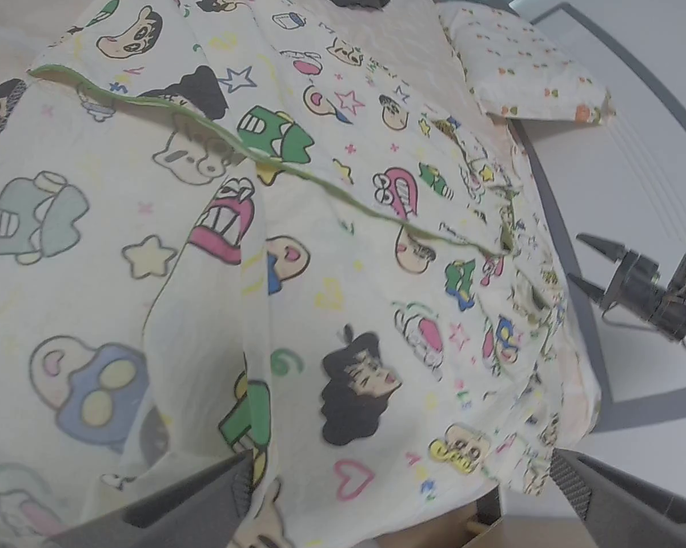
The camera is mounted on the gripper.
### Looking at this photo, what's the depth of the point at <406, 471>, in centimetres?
14.1 centimetres

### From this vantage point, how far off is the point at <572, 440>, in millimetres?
317 millimetres

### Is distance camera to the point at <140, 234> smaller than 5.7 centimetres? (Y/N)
N

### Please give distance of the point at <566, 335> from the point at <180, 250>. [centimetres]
53.6 centimetres

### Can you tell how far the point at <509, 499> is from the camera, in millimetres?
589 millimetres

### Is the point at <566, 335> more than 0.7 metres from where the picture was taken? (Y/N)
N

